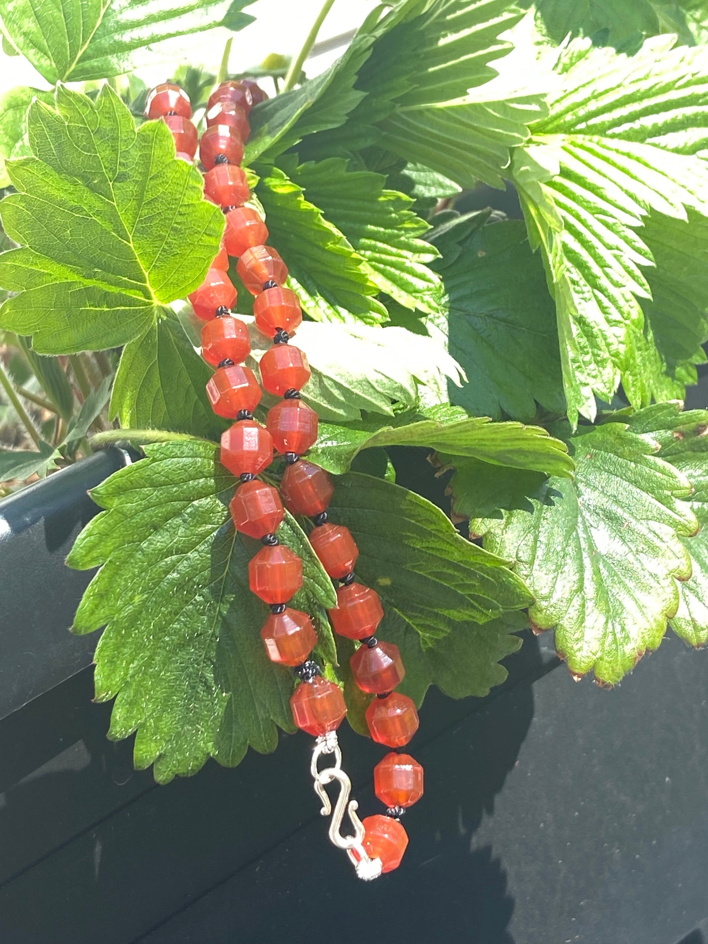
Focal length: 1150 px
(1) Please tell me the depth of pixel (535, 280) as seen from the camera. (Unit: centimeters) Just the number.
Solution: 24.3
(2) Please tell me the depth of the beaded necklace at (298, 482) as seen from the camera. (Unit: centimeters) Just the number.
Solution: 20.6
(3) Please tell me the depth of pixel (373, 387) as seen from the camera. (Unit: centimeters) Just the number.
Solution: 20.5
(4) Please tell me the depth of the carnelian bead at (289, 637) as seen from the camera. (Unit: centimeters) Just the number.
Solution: 19.9
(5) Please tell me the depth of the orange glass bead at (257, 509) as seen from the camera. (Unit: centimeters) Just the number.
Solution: 20.0
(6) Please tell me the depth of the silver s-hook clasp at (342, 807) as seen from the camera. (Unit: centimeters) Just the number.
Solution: 20.3
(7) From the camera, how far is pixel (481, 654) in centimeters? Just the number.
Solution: 22.1
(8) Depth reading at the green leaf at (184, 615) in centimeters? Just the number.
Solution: 20.4
